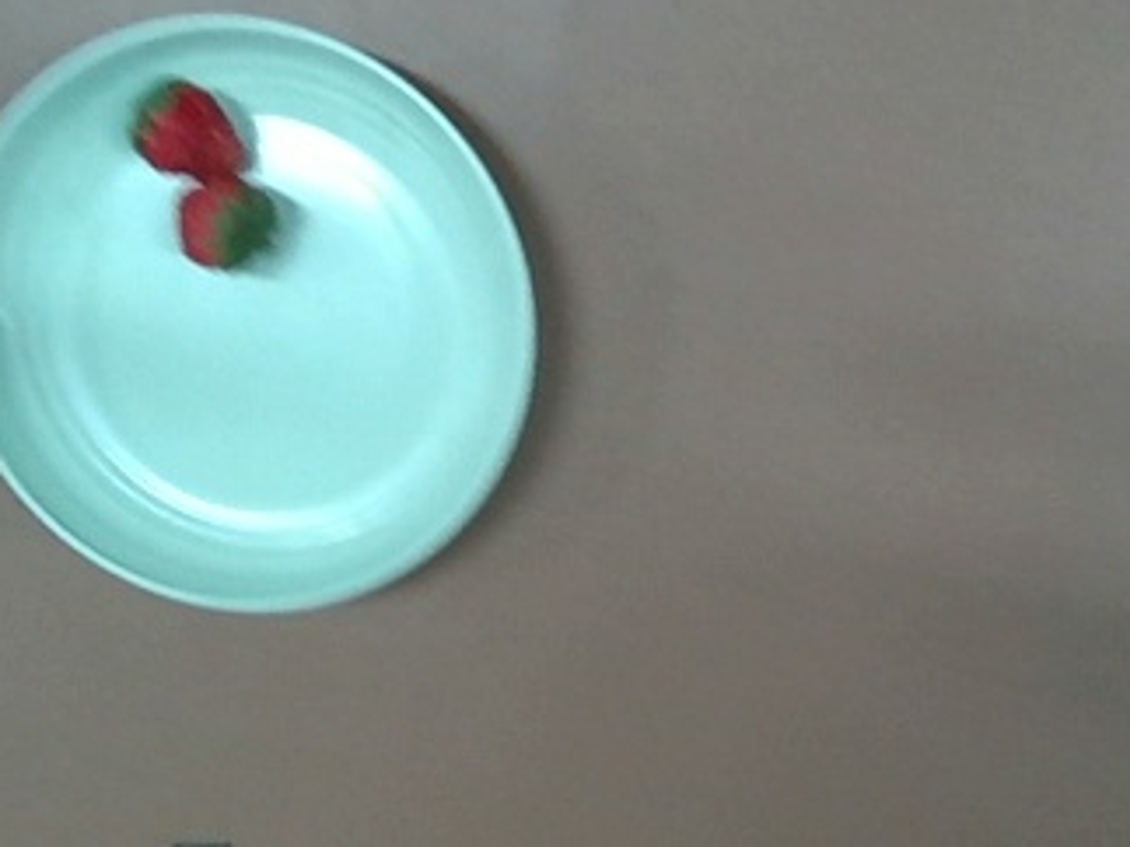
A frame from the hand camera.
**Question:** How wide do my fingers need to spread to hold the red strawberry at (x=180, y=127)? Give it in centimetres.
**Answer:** Probably around 3.0cm.

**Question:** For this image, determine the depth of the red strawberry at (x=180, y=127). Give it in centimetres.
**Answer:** I'd say 43.4cm.

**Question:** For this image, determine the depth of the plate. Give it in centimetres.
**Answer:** I'd estimate 47.4cm.

